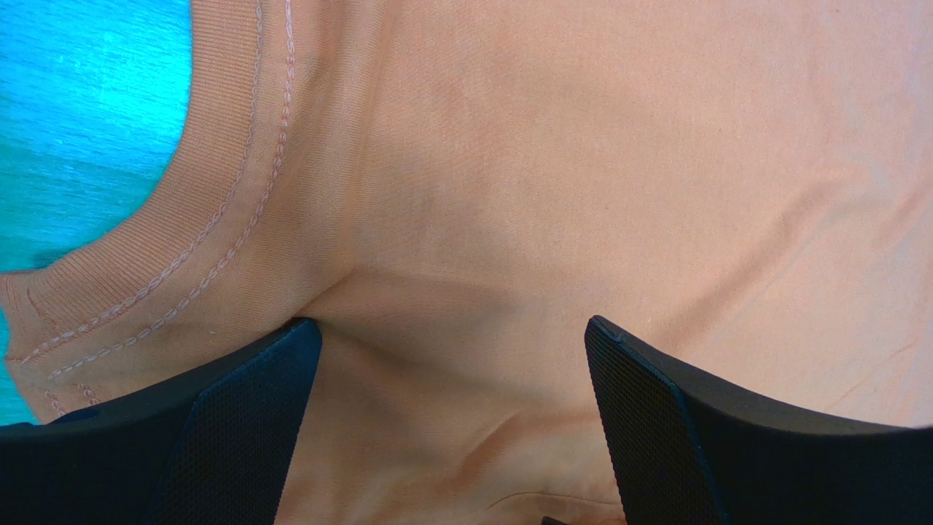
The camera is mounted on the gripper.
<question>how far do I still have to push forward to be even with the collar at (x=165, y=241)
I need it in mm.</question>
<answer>10 millimetres</answer>
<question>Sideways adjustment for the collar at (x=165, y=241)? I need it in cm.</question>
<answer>left: 8.0 centimetres</answer>
